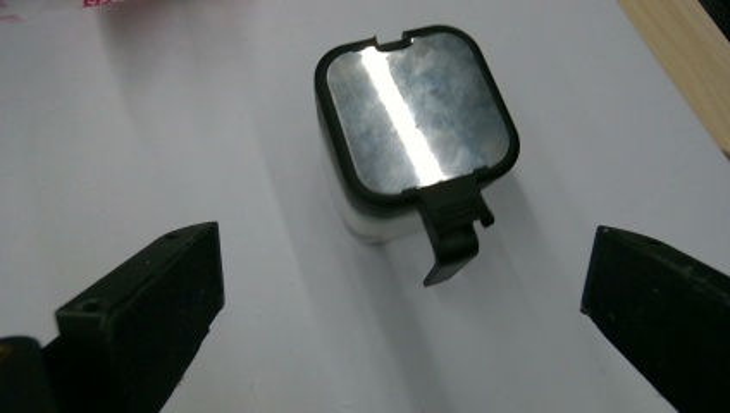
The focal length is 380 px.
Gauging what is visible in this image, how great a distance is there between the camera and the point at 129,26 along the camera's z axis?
0.25 m

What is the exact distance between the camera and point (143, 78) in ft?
0.78

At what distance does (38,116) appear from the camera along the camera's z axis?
0.745 feet

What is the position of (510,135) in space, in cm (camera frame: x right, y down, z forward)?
(5.9, -2.9, 15.1)

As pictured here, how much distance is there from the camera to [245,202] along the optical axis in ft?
0.74

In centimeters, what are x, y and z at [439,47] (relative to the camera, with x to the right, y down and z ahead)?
(3.2, -6.8, 15.9)

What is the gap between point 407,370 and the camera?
0.21 metres

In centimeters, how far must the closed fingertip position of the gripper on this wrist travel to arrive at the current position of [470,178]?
5.0

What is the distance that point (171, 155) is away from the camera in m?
0.23

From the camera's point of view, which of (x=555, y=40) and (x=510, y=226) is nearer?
(x=510, y=226)

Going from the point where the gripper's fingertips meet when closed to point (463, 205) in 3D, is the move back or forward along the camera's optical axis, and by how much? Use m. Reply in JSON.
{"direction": "forward", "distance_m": 0.031}

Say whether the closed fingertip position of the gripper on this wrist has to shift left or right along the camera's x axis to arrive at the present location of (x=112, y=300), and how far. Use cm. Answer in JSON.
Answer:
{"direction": "left", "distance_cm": 4.9}

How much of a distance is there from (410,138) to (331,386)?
0.14 m

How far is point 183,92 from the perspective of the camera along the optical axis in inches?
9.45

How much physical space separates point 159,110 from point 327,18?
5.13 inches

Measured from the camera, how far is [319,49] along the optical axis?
25.7 centimetres

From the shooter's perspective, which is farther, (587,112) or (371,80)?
(587,112)

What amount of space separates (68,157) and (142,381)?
0.724ft

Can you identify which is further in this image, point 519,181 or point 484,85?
point 519,181

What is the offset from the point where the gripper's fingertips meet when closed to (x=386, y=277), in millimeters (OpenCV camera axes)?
(4, 36, 109)

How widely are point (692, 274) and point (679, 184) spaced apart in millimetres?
245

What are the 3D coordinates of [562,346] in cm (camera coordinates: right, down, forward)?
(11.7, 8.3, 21.9)

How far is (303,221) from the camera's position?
22.7 centimetres

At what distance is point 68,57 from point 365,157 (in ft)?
0.74

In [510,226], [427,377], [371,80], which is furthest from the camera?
[510,226]

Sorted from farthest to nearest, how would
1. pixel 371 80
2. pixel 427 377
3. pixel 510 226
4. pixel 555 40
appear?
pixel 555 40 > pixel 510 226 > pixel 427 377 > pixel 371 80
